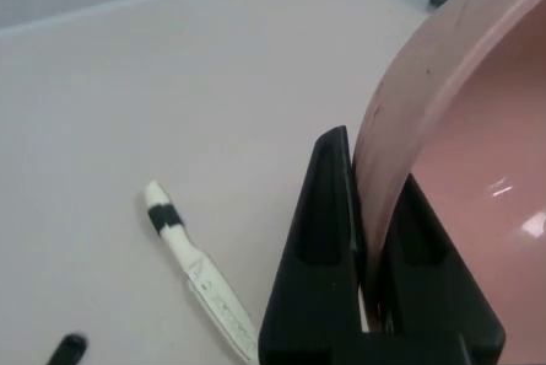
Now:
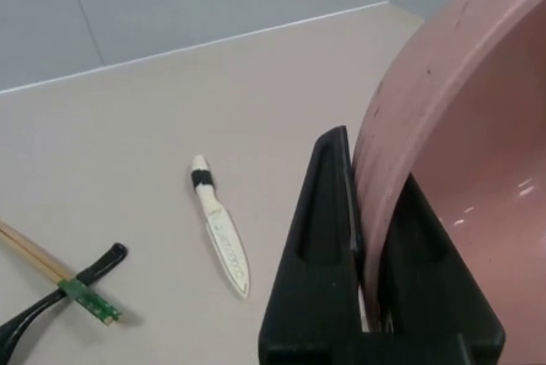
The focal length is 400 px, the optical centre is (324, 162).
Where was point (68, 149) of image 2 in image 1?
out of view
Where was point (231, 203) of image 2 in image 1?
[209, 244]
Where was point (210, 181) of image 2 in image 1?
[176, 219]
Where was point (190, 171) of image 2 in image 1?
[146, 206]
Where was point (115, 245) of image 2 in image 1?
[68, 338]
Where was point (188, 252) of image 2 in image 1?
[173, 326]
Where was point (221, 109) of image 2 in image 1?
[157, 106]
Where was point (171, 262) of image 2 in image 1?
[154, 345]
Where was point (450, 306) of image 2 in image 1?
on the gripper
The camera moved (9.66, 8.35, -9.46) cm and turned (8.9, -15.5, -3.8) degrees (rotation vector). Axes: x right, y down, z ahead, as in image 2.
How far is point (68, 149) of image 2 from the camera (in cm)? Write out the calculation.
In image 1: out of view, so can't triangulate
Depth by eye ≈ 52.8 cm
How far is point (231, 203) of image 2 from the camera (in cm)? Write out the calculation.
In image 1: (209, 244)
Lens distortion: small
Without the rotation = (209, 244) rotated by (-8.9, 15.5, 3.8) degrees = (311, 302)
Shift in y = 302 - 203 = 99 px
Pixels from centre = 302 - 162 = 140 px
Depth = (focal length · move down - pixels from centre · move ahead) / shift = (400 · 8.35 - 140 · (-9.46)) / 99 = (3340 - (-1324.4)) / 99 = 4664.4 / 99 = 47.1 cm
